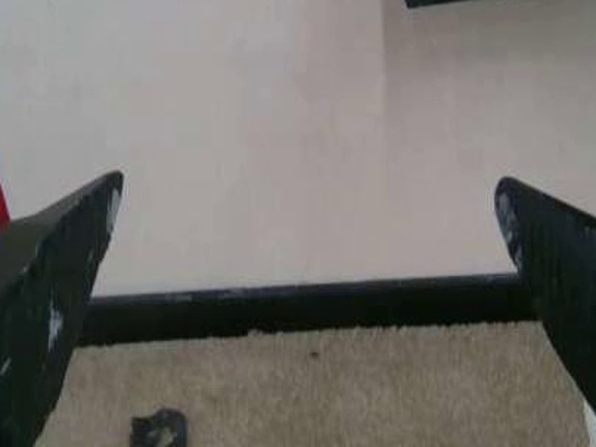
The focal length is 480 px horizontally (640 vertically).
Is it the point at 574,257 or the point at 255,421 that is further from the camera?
the point at 255,421

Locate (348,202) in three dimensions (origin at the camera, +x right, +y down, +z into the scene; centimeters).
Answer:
(5.5, -1.7, 52.8)

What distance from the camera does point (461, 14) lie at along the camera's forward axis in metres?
0.446

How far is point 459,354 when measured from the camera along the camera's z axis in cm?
56.3

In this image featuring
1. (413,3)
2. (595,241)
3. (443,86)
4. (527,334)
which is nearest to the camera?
(595,241)

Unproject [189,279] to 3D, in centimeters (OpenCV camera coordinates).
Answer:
(-12.8, 5.0, 56.4)

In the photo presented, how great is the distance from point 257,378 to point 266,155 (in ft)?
0.625

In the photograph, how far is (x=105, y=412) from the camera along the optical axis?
0.525 metres

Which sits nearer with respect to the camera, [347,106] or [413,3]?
[413,3]

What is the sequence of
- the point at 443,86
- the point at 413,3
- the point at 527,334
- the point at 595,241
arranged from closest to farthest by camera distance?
the point at 595,241 → the point at 413,3 → the point at 443,86 → the point at 527,334

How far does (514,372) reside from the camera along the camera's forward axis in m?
0.545

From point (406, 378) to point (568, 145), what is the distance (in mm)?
249

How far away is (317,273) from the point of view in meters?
0.565

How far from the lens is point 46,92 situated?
18.15 inches

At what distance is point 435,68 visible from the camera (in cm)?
46.7

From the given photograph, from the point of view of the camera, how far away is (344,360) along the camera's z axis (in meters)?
0.562

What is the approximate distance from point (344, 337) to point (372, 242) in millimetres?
96

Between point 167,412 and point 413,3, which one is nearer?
point 413,3

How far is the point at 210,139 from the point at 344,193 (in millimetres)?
150

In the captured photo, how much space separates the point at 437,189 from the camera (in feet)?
1.719

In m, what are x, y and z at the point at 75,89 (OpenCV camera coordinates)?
(-0.222, -0.100, 0.461)

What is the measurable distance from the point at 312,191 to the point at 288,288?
0.335 ft

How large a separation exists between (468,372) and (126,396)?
38.2 cm
